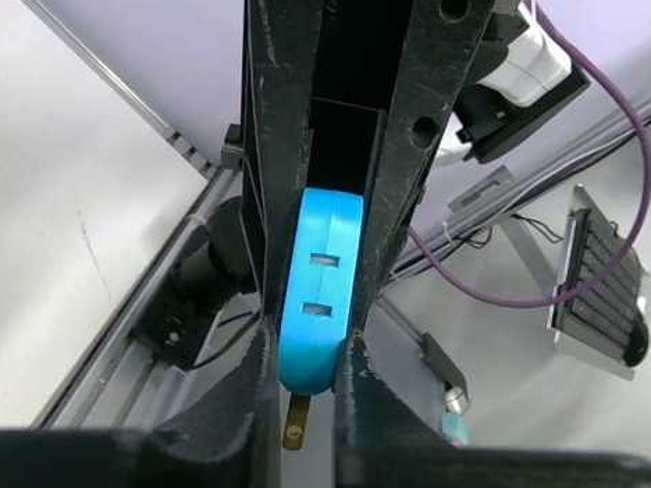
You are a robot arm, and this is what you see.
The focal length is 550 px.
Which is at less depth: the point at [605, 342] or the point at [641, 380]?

In this photo, of the point at [605, 342] and the point at [641, 380], the one closer to the camera is the point at [605, 342].

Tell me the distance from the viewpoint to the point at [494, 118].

Measured from the camera, the point at [494, 118] is 477 mm away.

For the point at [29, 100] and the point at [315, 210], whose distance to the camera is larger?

When the point at [29, 100] and the point at [315, 210] are compared by camera distance, the farther is the point at [29, 100].

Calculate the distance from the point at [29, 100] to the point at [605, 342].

Straight-line distance, the point at [29, 100] to the point at [605, 342]: 766 mm.

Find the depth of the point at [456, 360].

From the lens, the point at [456, 360] is about 1088 mm away.

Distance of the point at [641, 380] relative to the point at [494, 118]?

The point at [494, 118] and the point at [641, 380] sit about 863 mm from each other.

